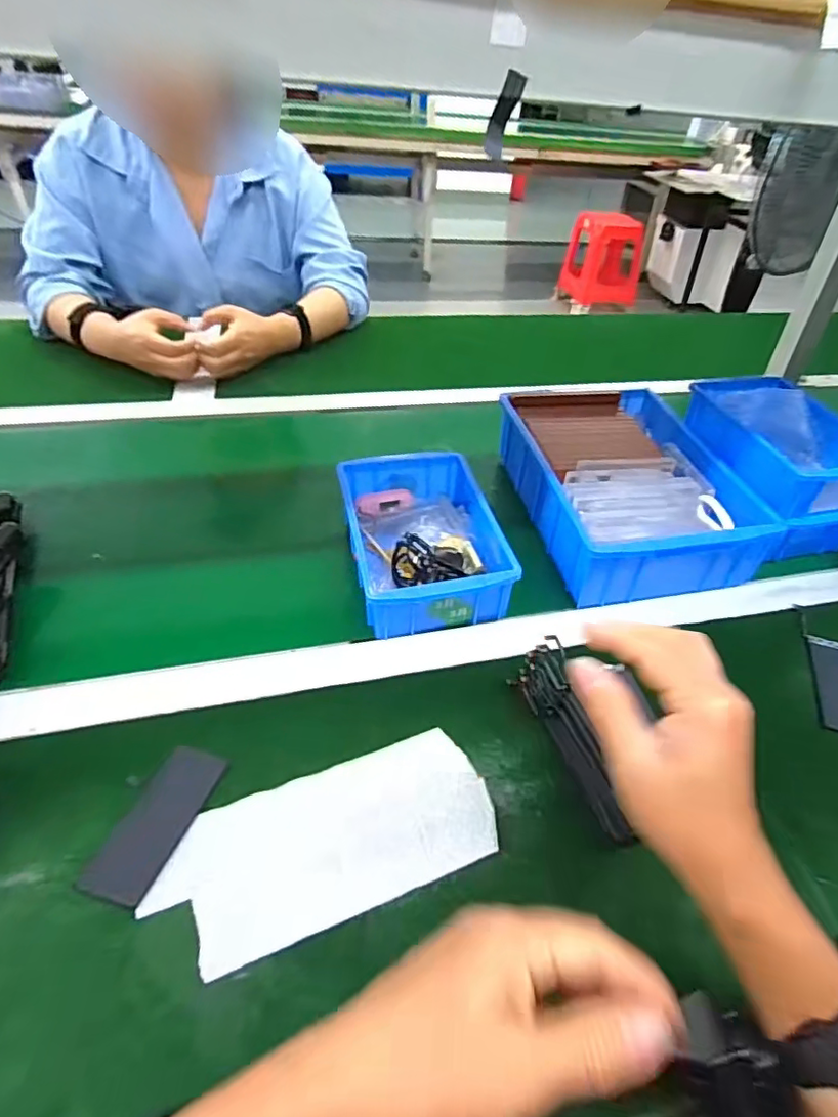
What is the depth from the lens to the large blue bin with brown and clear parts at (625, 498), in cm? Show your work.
Edge pixels: (533, 527), (785, 527)
Actual size parallel to the image plane ≈ 28.4 cm
Size in pixels = 785 - 533 = 252 px
Focal length ≈ 590 px
Depth = focal length · actual size / size in pixels = 590 · 28.4 / 252 = 66.5 cm
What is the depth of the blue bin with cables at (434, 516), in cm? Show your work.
Edge pixels: (416, 453), (448, 628)
Actual size parallel to the image plane ≈ 17.3 cm
Size in pixels = √((448 - 416)² + (628 - 453)²) = 178 px
Depth = focal length · actual size / size in pixels = 590 · 17.3 / 178 = 57.3 cm
